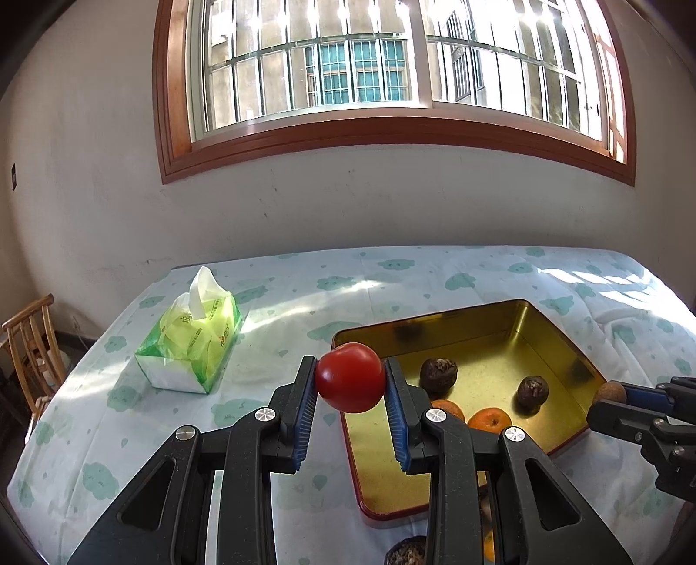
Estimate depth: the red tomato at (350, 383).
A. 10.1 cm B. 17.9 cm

A. 10.1 cm

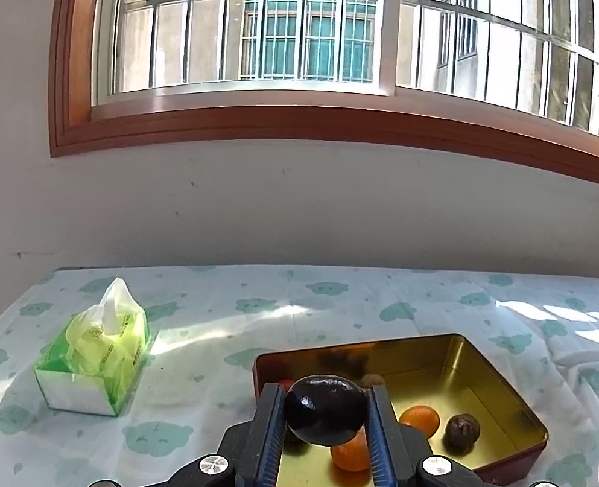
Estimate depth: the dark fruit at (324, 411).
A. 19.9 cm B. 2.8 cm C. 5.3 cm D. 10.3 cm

D. 10.3 cm

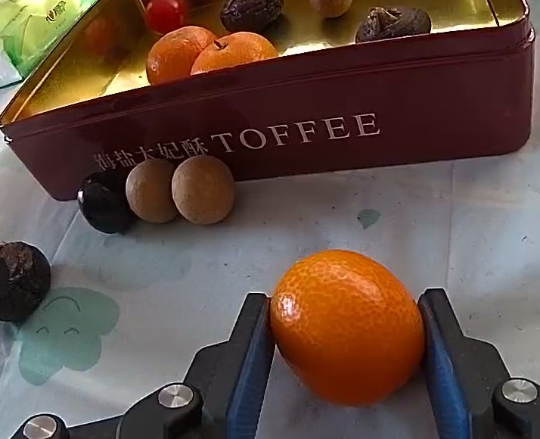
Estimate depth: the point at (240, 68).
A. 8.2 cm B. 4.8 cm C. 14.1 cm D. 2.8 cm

C. 14.1 cm

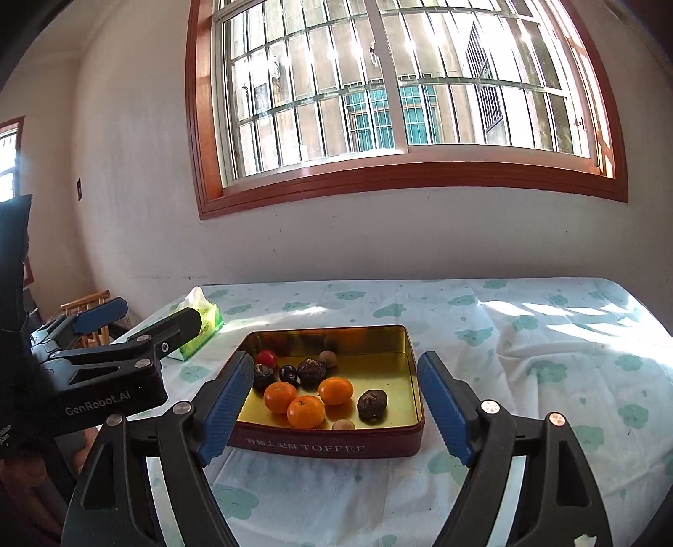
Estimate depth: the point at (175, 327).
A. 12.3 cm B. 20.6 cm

A. 12.3 cm

